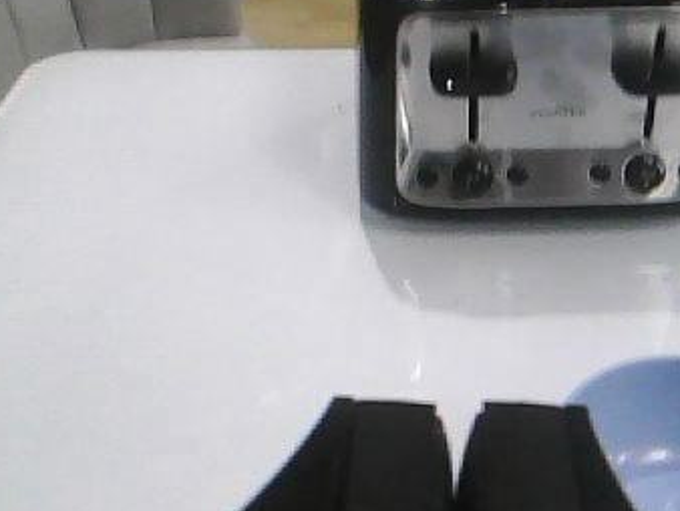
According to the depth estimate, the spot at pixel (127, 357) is 59.8 centimetres from the camera.
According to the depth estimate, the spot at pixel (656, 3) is 56.9 centimetres from the camera.
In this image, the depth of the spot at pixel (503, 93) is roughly 59.9 centimetres.
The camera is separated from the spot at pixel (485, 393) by 54.7 centimetres.
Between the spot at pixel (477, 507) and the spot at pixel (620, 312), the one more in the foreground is the spot at pixel (477, 507).
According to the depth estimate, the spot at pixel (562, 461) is 9.9 centimetres from the camera.
